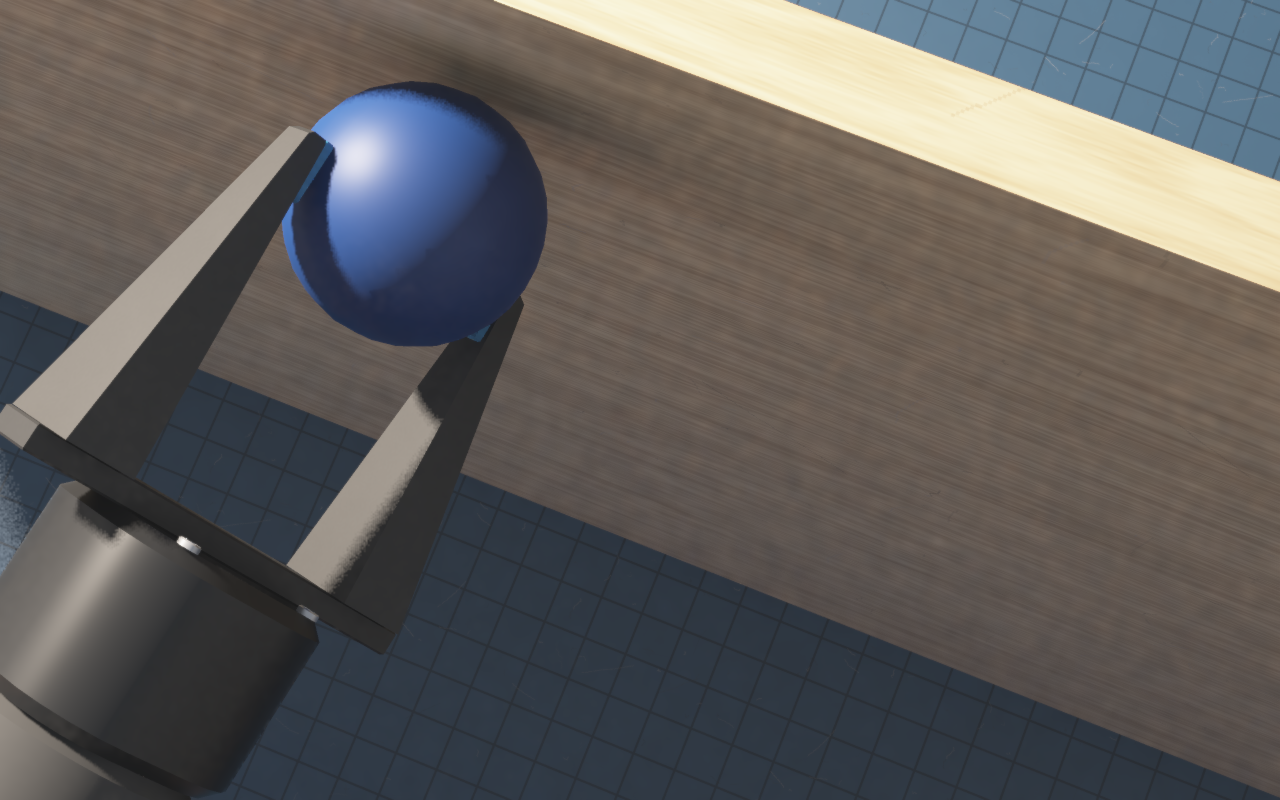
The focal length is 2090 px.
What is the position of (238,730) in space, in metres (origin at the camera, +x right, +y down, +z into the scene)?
(-0.081, 0.067, 0.425)

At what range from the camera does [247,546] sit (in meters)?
0.438

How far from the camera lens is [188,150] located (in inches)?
25.53

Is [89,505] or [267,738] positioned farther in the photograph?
[267,738]

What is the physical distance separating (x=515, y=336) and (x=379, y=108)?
30.6cm

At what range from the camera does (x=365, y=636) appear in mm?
464

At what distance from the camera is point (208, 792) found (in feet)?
1.401

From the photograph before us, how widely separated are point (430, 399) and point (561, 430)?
0.441 m

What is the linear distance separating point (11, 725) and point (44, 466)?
0.862m

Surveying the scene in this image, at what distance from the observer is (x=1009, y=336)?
48.6 cm

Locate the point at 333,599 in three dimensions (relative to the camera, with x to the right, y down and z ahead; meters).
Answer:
(-0.067, 0.043, 0.455)

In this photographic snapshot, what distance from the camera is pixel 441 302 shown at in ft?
1.413

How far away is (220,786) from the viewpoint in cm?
42.9

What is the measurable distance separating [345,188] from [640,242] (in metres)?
0.128

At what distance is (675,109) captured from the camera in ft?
1.384

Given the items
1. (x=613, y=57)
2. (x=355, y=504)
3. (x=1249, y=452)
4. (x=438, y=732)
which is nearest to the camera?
(x=613, y=57)

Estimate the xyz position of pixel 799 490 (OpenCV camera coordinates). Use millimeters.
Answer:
(62, 35, 813)

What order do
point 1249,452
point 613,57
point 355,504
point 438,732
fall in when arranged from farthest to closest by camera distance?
point 438,732
point 1249,452
point 355,504
point 613,57

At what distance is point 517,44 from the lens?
422 millimetres

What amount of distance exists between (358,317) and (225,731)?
8.9 centimetres

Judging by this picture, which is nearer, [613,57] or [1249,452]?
[613,57]

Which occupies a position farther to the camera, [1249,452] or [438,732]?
[438,732]

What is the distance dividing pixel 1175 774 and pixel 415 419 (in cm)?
82.5
